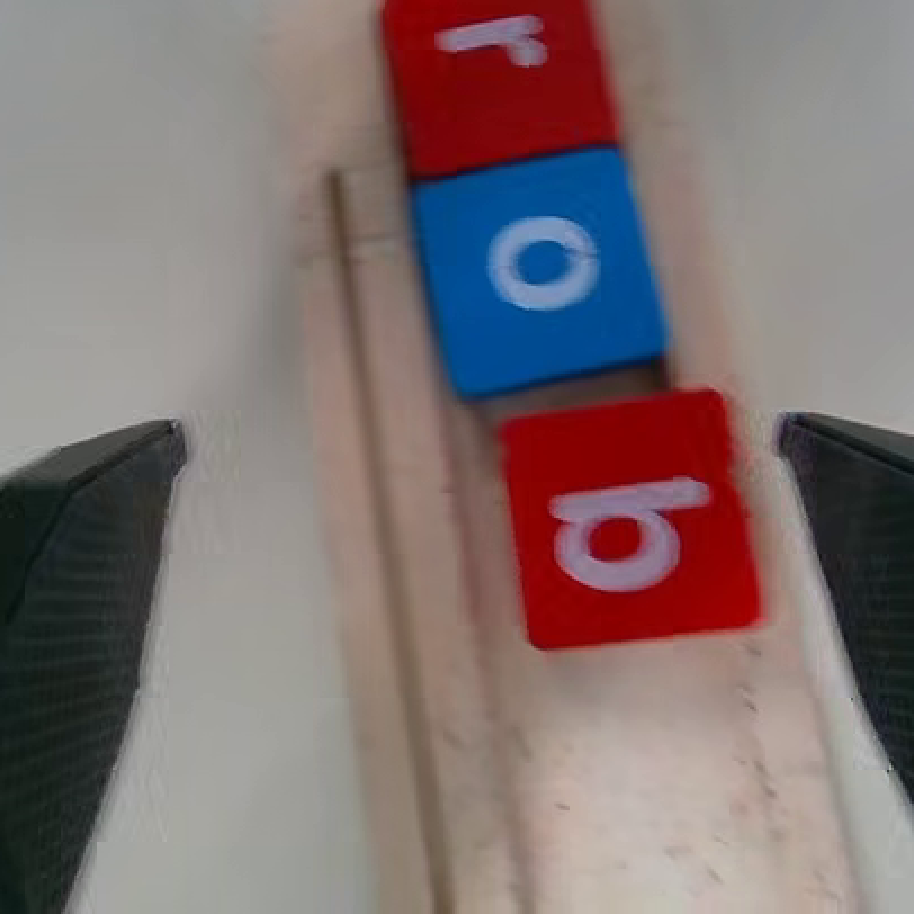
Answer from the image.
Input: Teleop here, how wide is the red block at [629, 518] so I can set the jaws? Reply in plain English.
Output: For the red block at [629, 518], the width is 2.8 cm.
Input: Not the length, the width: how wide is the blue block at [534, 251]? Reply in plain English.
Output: The width across the blue block at [534, 251] works out to 3.3 cm.
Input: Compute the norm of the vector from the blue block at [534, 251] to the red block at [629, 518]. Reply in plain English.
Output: From the blue block at [534, 251] to the red block at [629, 518] it is 4.5 cm.
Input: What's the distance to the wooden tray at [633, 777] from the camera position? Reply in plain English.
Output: The depth of the wooden tray at [633, 777] is 12.6 cm.
